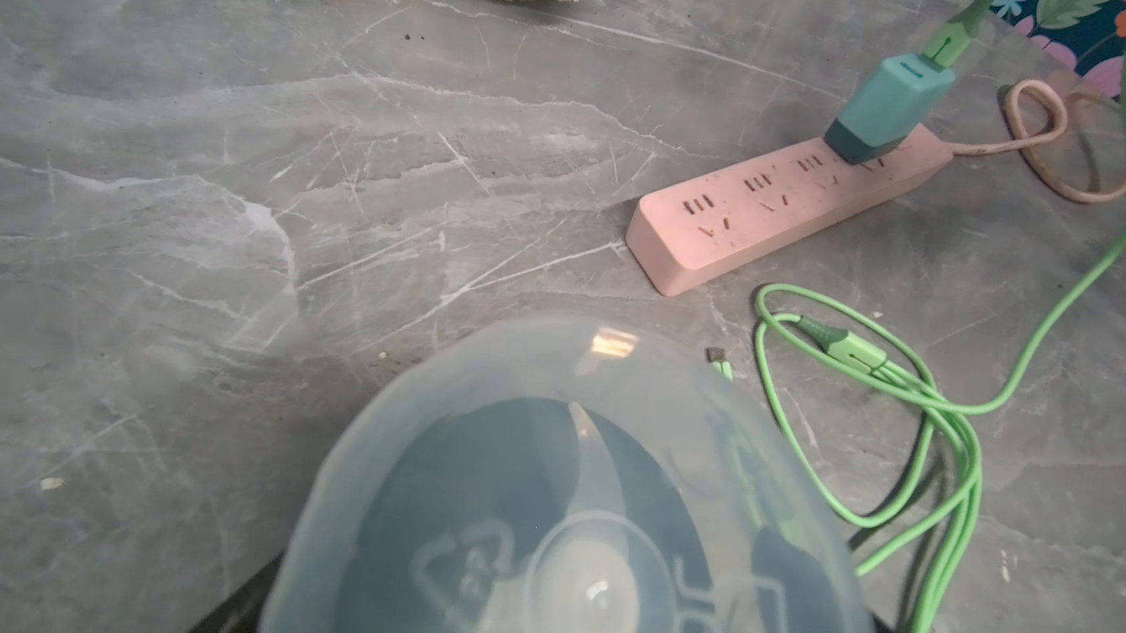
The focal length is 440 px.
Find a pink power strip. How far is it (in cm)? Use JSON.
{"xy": [708, 225], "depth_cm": 21.4}
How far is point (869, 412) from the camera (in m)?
0.209
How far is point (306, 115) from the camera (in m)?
0.236
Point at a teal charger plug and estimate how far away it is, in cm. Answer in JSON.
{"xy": [908, 83], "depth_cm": 22.0}
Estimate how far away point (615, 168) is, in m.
0.259
